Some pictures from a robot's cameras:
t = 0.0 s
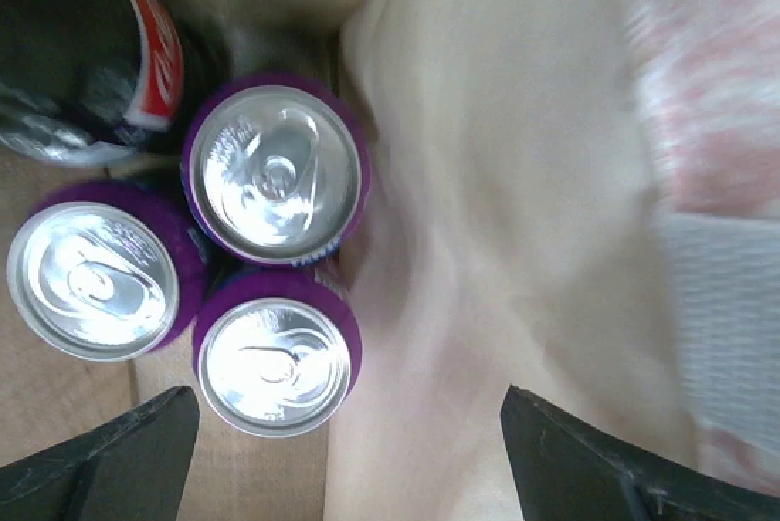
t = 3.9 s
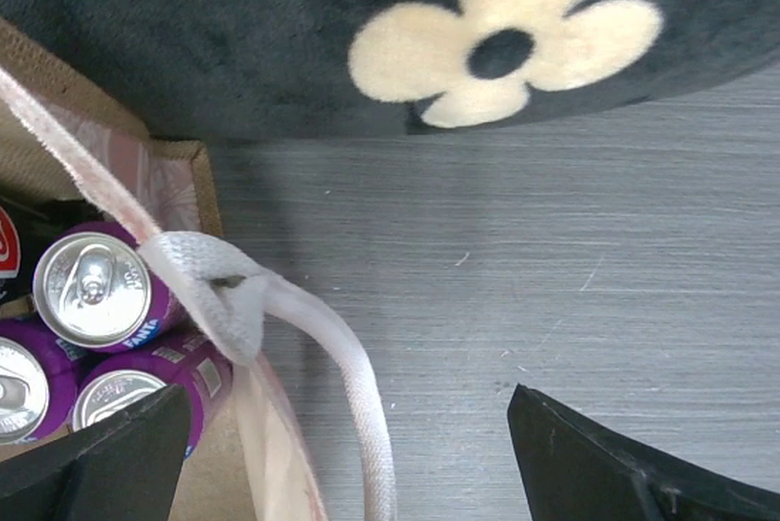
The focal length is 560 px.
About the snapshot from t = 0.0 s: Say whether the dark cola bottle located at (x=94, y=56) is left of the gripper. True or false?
true
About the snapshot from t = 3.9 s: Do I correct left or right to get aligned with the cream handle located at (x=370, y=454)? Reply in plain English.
Right!
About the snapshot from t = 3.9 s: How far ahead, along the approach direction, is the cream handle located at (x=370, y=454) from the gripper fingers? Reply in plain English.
Looks like 5.3 centimetres.
